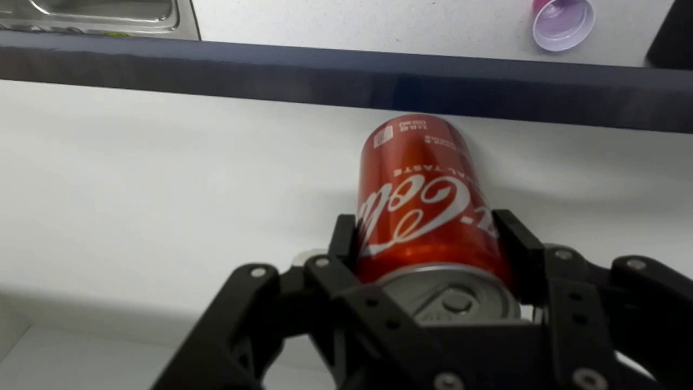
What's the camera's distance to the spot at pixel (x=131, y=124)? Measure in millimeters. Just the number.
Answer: 233
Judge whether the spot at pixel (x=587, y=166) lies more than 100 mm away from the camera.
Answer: yes
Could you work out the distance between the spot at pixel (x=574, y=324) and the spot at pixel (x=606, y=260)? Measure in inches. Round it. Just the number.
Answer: 8
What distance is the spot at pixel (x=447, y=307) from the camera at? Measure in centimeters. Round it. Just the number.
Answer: 13
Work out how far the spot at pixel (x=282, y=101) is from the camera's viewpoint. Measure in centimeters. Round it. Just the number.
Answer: 21
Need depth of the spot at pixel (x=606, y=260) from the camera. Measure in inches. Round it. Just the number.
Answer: 10
